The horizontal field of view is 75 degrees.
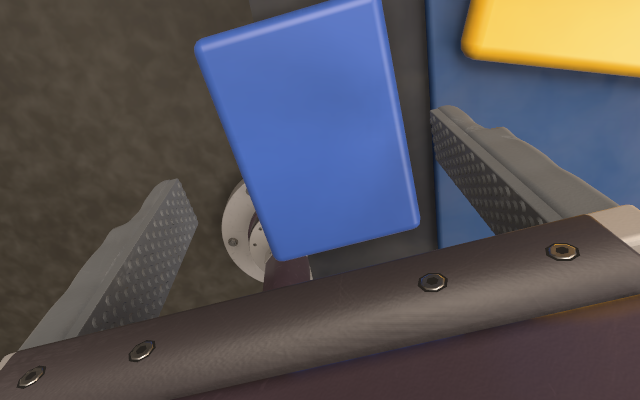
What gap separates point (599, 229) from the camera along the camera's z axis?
0.225ft

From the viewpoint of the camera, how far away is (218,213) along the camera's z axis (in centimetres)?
109.3

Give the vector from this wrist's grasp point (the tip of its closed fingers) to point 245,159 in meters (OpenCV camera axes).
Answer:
(-0.033, -0.007, 0.032)

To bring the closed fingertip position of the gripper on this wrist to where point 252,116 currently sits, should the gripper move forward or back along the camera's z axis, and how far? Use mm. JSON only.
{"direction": "forward", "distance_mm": 22}

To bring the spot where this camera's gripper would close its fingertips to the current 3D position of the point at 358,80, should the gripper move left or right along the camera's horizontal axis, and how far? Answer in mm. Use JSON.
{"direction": "right", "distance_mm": 24}

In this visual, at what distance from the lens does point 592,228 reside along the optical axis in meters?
0.069

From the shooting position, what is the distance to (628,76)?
205 mm

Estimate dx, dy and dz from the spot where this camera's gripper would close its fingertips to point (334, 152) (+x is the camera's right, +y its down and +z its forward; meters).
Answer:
(0.013, -0.011, 0.033)

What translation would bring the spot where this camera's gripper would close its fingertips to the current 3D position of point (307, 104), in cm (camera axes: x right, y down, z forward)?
(-0.1, -3.3, 2.1)

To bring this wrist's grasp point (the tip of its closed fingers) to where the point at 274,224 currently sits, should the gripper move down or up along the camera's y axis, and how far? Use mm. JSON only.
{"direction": "down", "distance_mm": 27}

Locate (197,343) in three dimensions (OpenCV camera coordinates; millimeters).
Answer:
(-20, 24, 70)

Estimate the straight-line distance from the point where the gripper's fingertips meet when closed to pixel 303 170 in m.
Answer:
0.037

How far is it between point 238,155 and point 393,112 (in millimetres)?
82

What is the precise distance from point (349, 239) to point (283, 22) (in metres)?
0.121

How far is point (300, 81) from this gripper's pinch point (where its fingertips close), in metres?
0.046

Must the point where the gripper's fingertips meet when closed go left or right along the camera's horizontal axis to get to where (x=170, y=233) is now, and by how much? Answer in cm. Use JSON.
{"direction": "left", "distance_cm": 5.3}

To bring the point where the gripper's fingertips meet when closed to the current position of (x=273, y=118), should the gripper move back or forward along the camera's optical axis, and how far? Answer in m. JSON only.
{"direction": "forward", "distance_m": 0.023}

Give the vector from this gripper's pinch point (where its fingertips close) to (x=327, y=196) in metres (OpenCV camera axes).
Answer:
(0.009, 0.012, 0.044)

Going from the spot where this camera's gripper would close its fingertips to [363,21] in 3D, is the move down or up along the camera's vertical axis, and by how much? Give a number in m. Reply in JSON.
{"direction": "up", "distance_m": 0.067}

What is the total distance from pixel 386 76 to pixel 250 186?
0.090 meters
